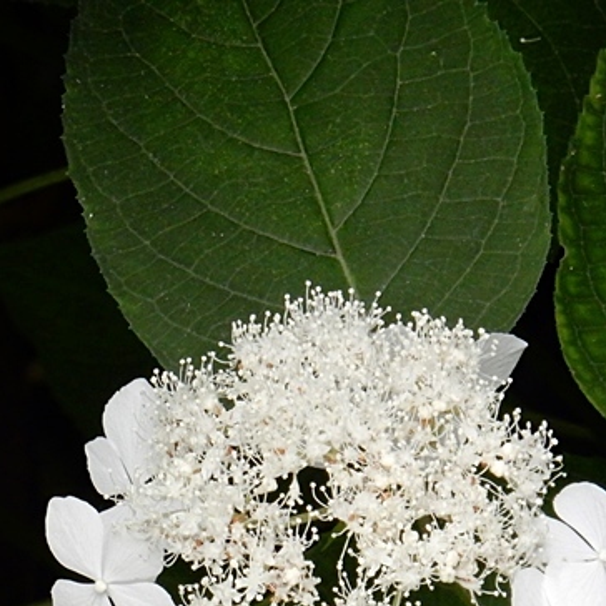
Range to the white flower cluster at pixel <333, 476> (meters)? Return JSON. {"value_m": 0.305}
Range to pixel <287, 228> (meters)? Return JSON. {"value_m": 0.345}
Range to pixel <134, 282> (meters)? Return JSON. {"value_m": 0.342}
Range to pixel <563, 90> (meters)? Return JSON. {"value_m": 0.373}
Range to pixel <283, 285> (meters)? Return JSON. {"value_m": 0.344}
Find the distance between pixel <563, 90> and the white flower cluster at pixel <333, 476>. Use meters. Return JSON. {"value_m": 0.106}
